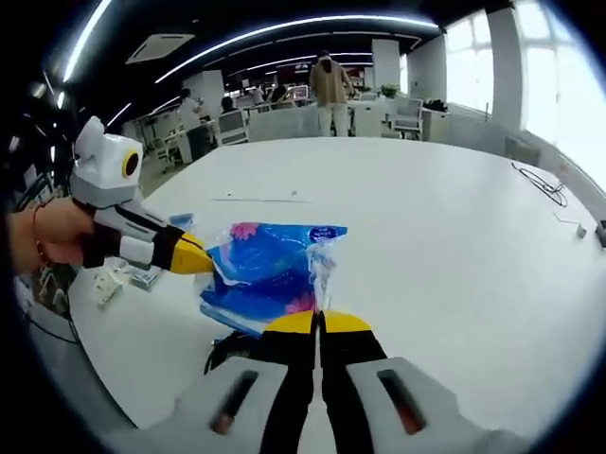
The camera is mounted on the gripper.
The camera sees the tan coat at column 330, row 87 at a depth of 2.180 m.
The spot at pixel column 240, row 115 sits 2.513 m from the camera.
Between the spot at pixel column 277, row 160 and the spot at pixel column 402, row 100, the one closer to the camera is the spot at pixel column 277, row 160.
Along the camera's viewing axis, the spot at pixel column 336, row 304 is 0.253 m out.
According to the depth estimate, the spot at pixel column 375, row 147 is 0.768 m from the camera.
